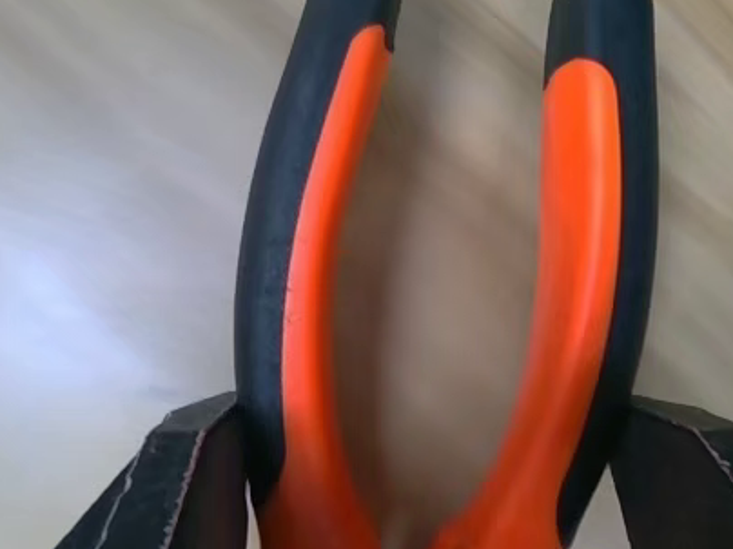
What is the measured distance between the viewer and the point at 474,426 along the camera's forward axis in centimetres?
11.3

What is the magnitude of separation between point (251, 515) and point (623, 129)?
0.233ft

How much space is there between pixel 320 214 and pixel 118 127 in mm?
46

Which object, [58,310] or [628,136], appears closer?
[628,136]

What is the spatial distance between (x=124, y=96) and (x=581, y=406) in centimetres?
8.4

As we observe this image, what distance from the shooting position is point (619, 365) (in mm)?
88

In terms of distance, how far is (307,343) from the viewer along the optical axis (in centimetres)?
8.7

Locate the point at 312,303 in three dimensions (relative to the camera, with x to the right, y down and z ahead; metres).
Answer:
(-0.006, 0.004, 0.088)

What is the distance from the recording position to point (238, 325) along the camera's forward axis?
0.292 feet

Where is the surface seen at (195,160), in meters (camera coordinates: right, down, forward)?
(-0.027, -0.018, 0.116)

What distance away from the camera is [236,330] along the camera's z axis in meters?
0.09

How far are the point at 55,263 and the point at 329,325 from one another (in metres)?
0.05

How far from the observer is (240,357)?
0.291ft

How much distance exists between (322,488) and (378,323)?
33 millimetres

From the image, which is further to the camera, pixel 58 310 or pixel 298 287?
pixel 58 310

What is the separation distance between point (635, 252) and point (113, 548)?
0.224 ft

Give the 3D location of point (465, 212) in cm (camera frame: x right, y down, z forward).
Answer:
(1.6, -1.0, 11.6)

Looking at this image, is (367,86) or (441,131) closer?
(367,86)

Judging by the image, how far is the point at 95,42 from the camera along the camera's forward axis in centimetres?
11.8

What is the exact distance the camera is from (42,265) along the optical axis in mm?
114

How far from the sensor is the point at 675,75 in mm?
122
